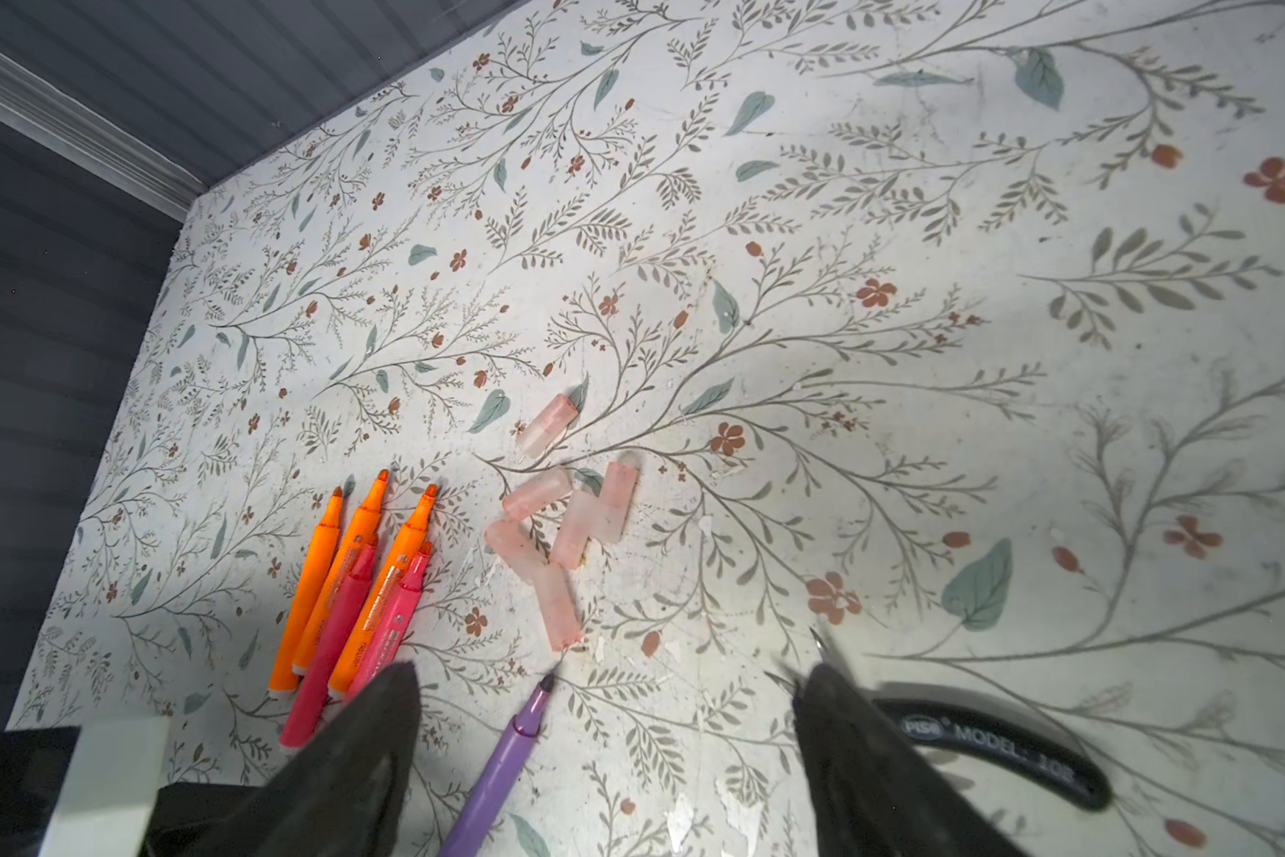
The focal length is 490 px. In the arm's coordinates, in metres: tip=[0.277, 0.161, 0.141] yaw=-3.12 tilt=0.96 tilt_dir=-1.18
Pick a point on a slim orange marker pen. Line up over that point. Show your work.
Slim orange marker pen: at (411, 535)
Going straight down, the gripper lands at: (756, 668)
Offset right in the picture: about -0.192 m
Offset up in the picture: about 0.060 m
Picture right, in the arm's axes = (cos(yaw), sin(yaw)) = (cos(-3.12), sin(-3.12)) = (-1.000, -0.022)
Picture up, in the arm's axes = (-sin(yaw), cos(yaw)) = (0.022, -1.000)
Move = offset right * picture right + offset up * picture up = -0.192 * (-1.000, -0.022) + 0.060 * (0.022, -1.000) = (0.193, -0.056) m
Goal = tip + move = (0.277, 0.161) + (0.193, -0.056) = (0.470, 0.105) m
Length of the move = sqrt(0.193^2 + (-0.056)^2) = 0.201 m
Lined up already (within 0.02 m)? 0.201 >= 0.02, so no
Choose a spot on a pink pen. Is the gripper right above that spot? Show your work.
Pink pen: at (402, 606)
Going straight down, the gripper lands at: (756, 668)
Offset right in the picture: about -0.194 m
Offset up in the picture: about 0.024 m
Picture right, in the arm's axes = (cos(yaw), sin(yaw)) = (cos(-3.12), sin(-3.12)) = (-1.000, -0.022)
Picture up, in the arm's axes = (-sin(yaw), cos(yaw)) = (0.022, -1.000)
Move = offset right * picture right + offset up * picture up = -0.194 * (-1.000, -0.022) + 0.024 * (0.022, -1.000) = (0.195, -0.020) m
Goal = tip + move = (0.277, 0.161) + (0.195, -0.020) = (0.472, 0.141) m
Length of the move = sqrt(0.195^2 + (-0.020)^2) = 0.196 m
Lined up (within 0.02 m)? 0.196 >= 0.02, so no
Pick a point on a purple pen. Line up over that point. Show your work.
Purple pen: at (480, 822)
Going straight down, the gripper lands at: (756, 668)
Offset right in the picture: about -0.127 m
Offset up in the picture: about -0.063 m
Picture right, in the arm's axes = (cos(yaw), sin(yaw)) = (cos(-3.12), sin(-3.12)) = (-1.000, -0.022)
Picture up, in the arm's axes = (-sin(yaw), cos(yaw)) = (0.022, -1.000)
Move = offset right * picture right + offset up * picture up = -0.127 * (-1.000, -0.022) + (-0.063) * (0.022, -1.000) = (0.126, 0.066) m
Goal = tip + move = (0.277, 0.161) + (0.126, 0.066) = (0.403, 0.227) m
Length of the move = sqrt(0.126^2 + 0.066^2) = 0.142 m
Lined up already (within 0.02 m)? 0.142 >= 0.02, so no
